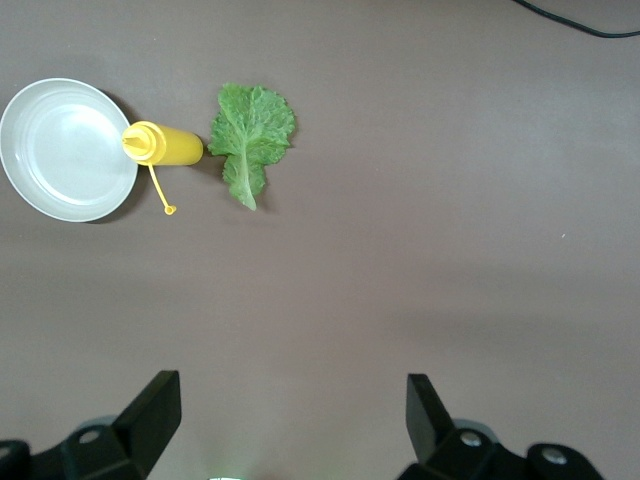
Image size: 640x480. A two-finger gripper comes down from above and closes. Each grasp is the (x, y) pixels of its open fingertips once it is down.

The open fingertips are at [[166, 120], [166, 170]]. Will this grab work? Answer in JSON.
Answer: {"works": false, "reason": "slips"}

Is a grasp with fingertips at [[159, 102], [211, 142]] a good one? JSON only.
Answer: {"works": false, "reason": "misses"}

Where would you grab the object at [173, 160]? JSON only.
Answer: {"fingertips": [[135, 177], [168, 110]]}

